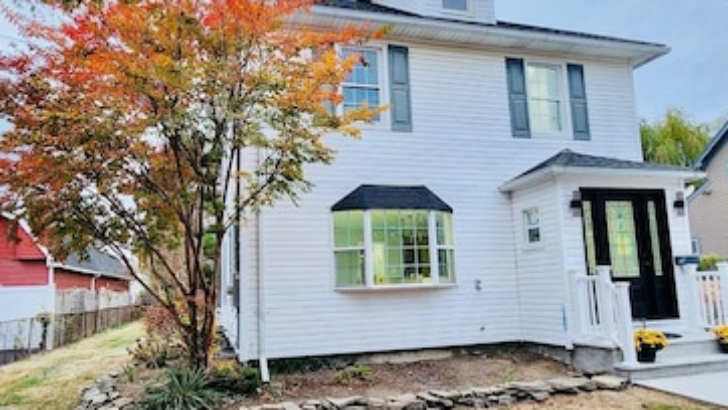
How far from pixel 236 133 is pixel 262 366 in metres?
3.45

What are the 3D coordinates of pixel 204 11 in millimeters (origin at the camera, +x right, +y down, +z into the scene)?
(-1991, -2388, 6375)

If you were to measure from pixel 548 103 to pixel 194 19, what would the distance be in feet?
22.6

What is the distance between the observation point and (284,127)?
6.82 m

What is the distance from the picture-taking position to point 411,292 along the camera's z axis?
8515 millimetres

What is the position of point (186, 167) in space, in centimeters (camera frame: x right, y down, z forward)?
(-243, -49, 691)

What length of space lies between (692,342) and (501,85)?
533 centimetres

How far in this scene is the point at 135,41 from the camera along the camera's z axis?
5.98 m

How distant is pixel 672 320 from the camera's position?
27.9 feet

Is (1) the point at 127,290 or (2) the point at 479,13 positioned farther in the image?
(1) the point at 127,290

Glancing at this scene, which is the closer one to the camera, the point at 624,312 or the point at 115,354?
the point at 624,312

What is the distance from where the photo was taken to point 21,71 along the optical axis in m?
6.92

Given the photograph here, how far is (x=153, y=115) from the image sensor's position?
624 cm

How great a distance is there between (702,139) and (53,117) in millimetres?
24772

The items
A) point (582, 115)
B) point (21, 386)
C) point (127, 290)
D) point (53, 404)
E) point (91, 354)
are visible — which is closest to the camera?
point (53, 404)

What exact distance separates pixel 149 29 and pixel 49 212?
276 centimetres

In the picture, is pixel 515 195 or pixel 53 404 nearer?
pixel 53 404

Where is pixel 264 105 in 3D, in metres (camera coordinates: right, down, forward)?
(-1.29, -1.27, 6.59)

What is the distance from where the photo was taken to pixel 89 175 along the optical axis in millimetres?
6488

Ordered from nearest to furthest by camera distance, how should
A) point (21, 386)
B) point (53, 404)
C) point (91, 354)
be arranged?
point (53, 404) < point (21, 386) < point (91, 354)

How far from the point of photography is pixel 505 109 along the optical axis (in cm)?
971

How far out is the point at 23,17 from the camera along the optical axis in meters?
6.63

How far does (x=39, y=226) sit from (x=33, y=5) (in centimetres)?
377
